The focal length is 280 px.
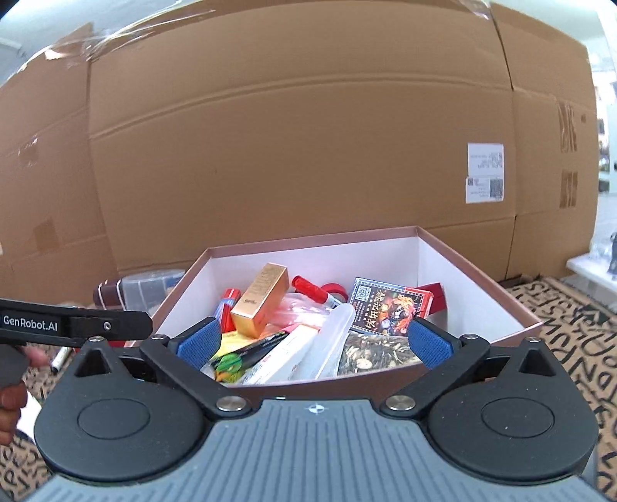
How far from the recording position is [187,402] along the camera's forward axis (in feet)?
0.172

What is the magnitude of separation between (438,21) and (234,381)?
0.520 metres

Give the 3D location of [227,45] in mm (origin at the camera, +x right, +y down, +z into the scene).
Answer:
(-121, -276, 304)

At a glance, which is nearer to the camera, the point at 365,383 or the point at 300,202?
the point at 365,383

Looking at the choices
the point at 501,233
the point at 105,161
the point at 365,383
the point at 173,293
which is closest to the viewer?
the point at 365,383

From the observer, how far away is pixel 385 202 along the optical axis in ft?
1.274

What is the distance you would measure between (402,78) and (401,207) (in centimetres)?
18.5

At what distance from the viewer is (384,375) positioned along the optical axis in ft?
0.475

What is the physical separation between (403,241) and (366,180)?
102 mm

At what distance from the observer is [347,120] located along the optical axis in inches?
13.68

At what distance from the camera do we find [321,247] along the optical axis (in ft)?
1.307

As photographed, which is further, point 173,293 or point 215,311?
point 215,311

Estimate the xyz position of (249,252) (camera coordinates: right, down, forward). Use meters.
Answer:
(-0.094, 0.004, 0.393)

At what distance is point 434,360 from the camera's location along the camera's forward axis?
0.097 meters

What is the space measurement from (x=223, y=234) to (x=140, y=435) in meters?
0.366

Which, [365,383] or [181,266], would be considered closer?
[365,383]

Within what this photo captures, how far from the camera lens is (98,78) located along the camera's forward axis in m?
0.294

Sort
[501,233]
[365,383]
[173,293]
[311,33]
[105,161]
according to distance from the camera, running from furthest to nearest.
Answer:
[501,233] → [105,161] → [311,33] → [173,293] → [365,383]

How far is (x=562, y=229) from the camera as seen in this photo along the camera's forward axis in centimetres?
43.6

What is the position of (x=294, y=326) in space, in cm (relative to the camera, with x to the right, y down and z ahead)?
(-2.2, 7.3, 27.2)

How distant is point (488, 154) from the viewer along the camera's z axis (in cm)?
37.2

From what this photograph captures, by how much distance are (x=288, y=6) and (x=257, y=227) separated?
0.323 meters

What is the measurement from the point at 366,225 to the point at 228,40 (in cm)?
32.7
